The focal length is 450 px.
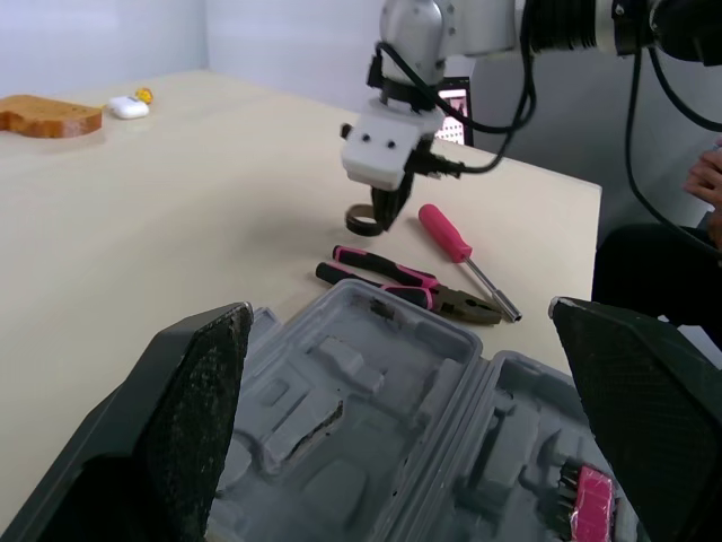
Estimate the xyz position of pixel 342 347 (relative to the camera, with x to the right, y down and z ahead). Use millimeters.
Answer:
(-15, 52, 297)

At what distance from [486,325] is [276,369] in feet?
0.56

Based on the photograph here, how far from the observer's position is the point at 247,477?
22.1 centimetres

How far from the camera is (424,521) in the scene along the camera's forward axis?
20.9cm

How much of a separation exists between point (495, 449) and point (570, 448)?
4.5 centimetres

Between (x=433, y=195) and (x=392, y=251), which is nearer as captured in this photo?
(x=392, y=251)

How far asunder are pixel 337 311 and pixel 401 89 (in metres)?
0.17

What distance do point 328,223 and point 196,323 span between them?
14.91 inches

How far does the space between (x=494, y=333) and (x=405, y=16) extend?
0.24m

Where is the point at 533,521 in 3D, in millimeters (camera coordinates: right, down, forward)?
(83, 125, 219)

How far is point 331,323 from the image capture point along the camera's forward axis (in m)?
0.32

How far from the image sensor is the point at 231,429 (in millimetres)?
87

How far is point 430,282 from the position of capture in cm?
37.1

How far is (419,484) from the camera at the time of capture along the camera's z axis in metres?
0.22

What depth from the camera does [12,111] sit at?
54.6cm

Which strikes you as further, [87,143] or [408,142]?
[87,143]

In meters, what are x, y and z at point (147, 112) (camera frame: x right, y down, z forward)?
(-0.319, -0.229, 0.647)

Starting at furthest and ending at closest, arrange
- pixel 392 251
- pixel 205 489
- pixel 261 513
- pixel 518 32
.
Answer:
1. pixel 392 251
2. pixel 518 32
3. pixel 261 513
4. pixel 205 489

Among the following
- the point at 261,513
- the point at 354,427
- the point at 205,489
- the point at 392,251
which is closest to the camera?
the point at 205,489

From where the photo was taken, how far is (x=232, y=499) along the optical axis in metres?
0.21

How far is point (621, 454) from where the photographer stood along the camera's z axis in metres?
0.08

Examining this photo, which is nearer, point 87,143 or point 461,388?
point 461,388

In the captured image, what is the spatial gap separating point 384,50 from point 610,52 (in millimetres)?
151
